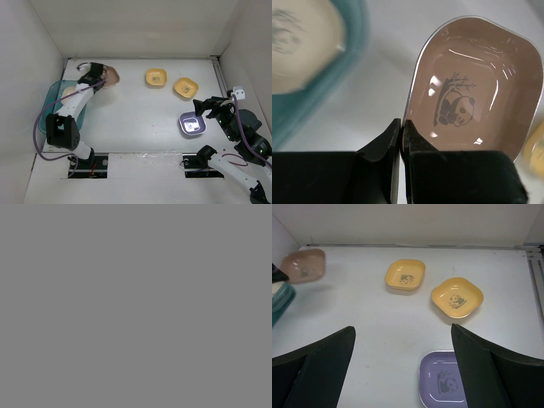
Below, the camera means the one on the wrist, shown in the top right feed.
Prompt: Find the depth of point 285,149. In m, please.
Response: Roughly 0.265 m

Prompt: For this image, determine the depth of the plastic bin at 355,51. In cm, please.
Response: Roughly 27.1 cm

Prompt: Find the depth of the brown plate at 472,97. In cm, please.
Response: Roughly 18.2 cm

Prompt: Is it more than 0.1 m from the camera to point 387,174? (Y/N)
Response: N

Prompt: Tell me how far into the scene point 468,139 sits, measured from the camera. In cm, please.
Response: Roughly 18.2 cm

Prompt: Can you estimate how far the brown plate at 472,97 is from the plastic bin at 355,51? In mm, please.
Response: Roughly 198 mm

